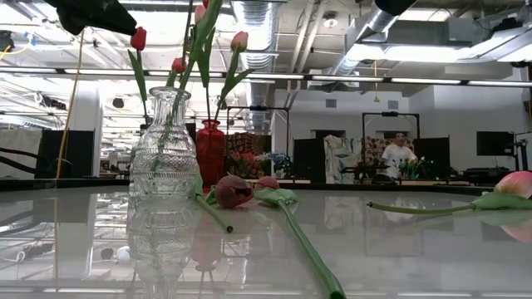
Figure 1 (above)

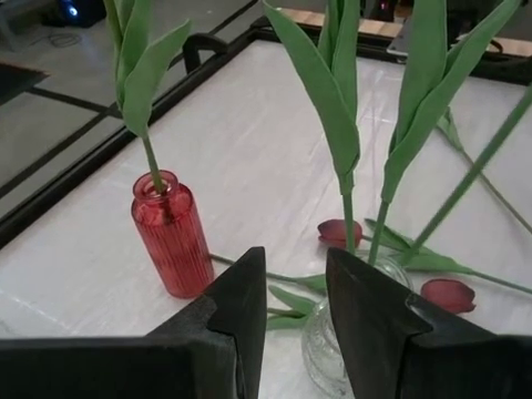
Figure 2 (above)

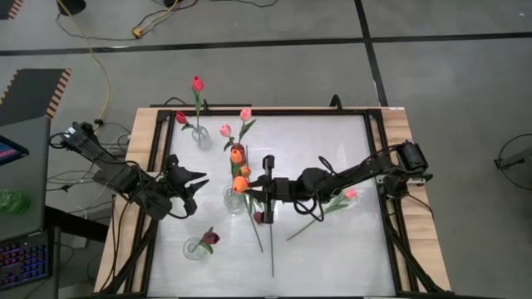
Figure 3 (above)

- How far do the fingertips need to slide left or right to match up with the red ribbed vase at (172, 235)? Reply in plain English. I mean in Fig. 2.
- That's 8.4cm left.
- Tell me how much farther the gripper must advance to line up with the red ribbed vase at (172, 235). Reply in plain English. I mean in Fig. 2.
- 16.8cm in the pointing direction.
